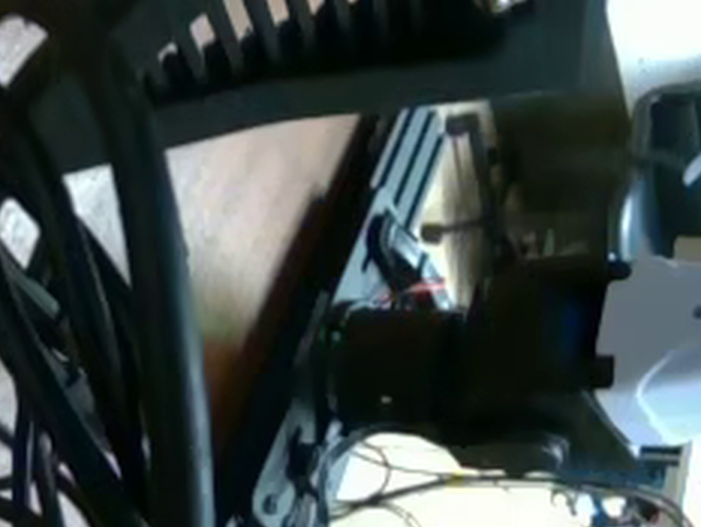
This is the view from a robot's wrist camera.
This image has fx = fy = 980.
<question>Looking at this photo, is the spot at pixel (597, 197) or the spot at pixel (380, 109) farther from where the picture was taken?</question>
<answer>spot at pixel (597, 197)</answer>
<question>distance from the spot at pixel (365, 85) to the spot at pixel (597, 197)? (in millimeters) Just the number.</question>
<answer>2554</answer>
<question>For the log: distance between the spot at pixel (597, 278) and the spot at pixel (347, 323)? (in millimeters) Just the number.</question>
<answer>122</answer>
